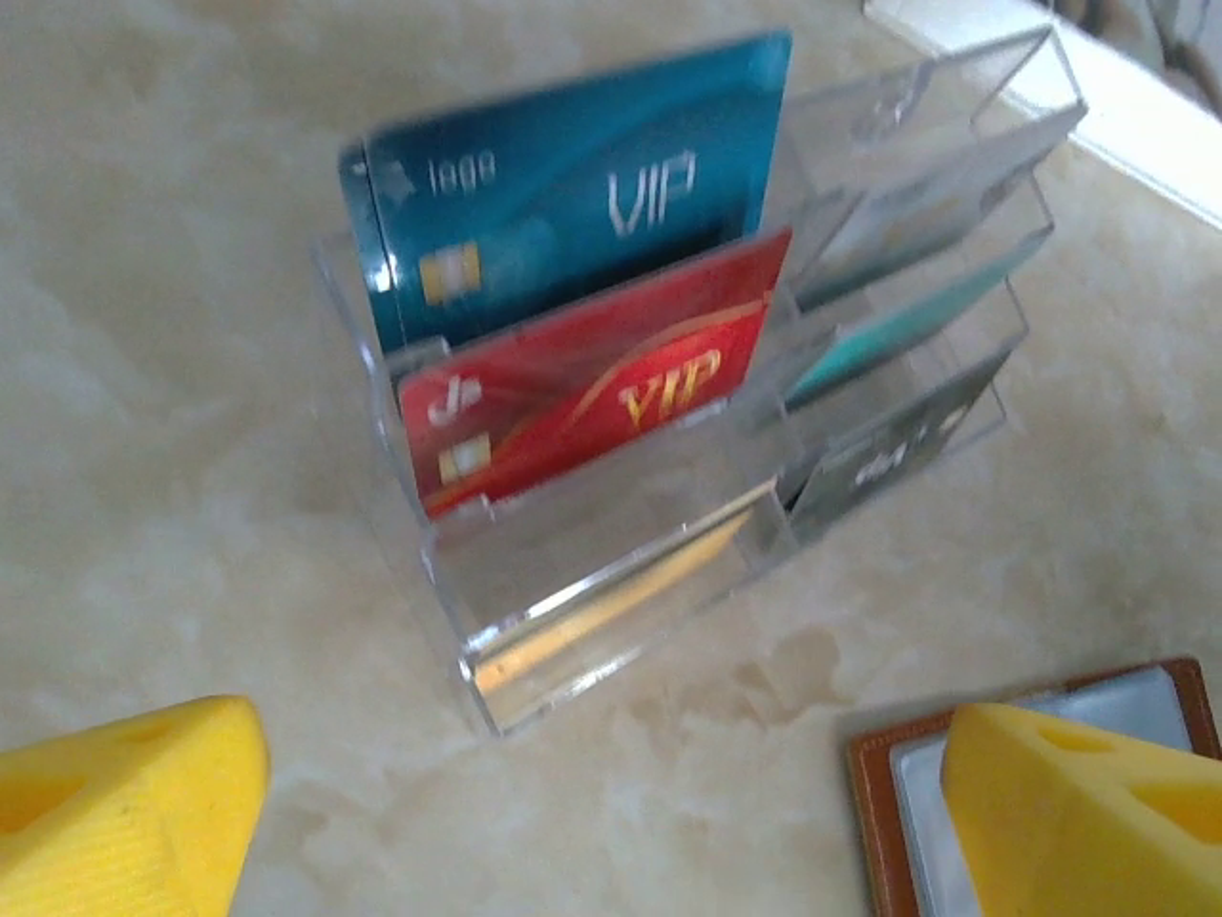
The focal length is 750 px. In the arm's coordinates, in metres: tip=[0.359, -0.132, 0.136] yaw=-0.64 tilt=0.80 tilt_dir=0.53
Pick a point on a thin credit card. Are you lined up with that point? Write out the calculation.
Thin credit card: pixel (499, 211)
Spot straight below the gripper: (437, 702)
Gap right in the image ≈ -0.012 m, after correcting for the viewing angle (in raw pixels, the point is right of the landing spot)
Gap up in the image ≈ 0.082 m
Image right, in the arm's axes = (cos(yaw), sin(yaw)) = (cos(-0.64), sin(-0.64)) = (0.802, -0.597)
Image up, in the arm's axes = (-sin(yaw), cos(yaw)) = (0.597, 0.802)
Move = gap right × image right + gap up × image up = -0.012 × (0.802, -0.597) + 0.082 × (0.597, 0.802) = (0.039, 0.073) m
New position = tip + move = (0.359, -0.132) + (0.039, 0.073) = (0.398, -0.059) m
Distance to move = √(0.039² + 0.073²) = 0.083 m
Lined up (within 0.02 m)? 0.083 ≥ 0.02, so no
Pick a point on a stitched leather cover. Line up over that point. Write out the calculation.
Stitched leather cover: pixel (875, 801)
Spot straight below the gripper: (437, 702)
Gap right in the image ≈ 0.135 m
Gap up in the image ≈ -0.032 m
Image right, in the arm's axes = (cos(yaw), sin(yaw)) = (cos(-0.64), sin(-0.64)) = (0.802, -0.597)
Image up, in the arm's axes = (-sin(yaw), cos(yaw)) = (0.597, 0.802)
Move = gap right × image right + gap up × image up = 0.135 × (0.802, -0.597) + (-0.032) × (0.597, 0.802) = (0.089, -0.106) m
New position = tip + move = (0.359, -0.132) + (0.089, -0.106) = (0.448, -0.238) m
Distance to move = √(0.089² + (-0.106)²) = 0.138 m
Already lined up (within 0.02 m)? 0.138 ≥ 0.02, so no
